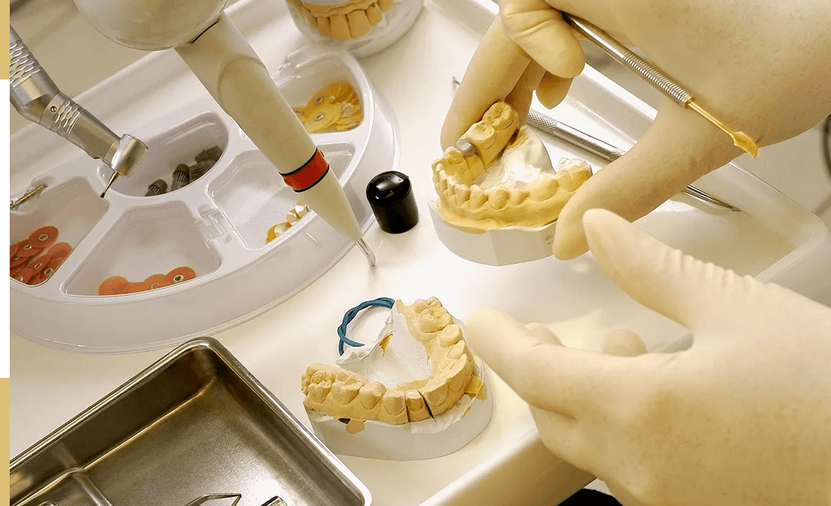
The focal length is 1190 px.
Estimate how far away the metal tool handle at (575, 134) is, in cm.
45.5
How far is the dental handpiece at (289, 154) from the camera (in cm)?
39.5
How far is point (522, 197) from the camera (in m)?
0.400
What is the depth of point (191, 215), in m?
0.487
